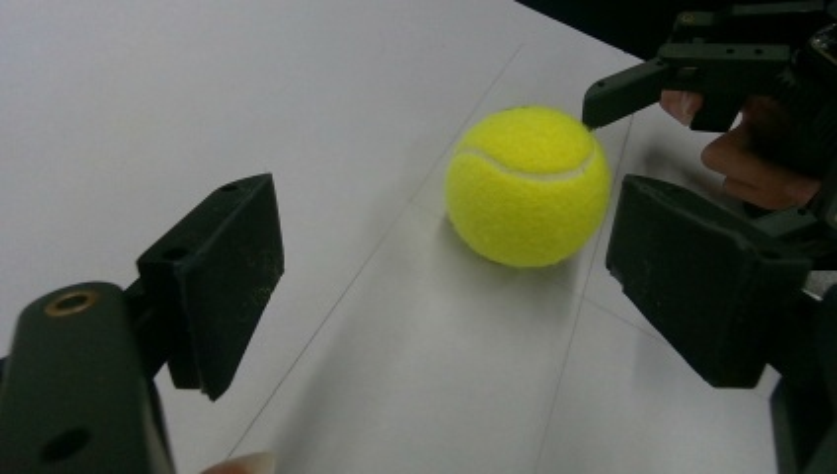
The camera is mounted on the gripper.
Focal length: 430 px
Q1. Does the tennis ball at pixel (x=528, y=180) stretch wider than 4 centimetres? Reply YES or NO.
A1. YES.

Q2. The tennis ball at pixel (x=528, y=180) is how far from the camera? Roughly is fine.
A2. Approx. 6 inches.

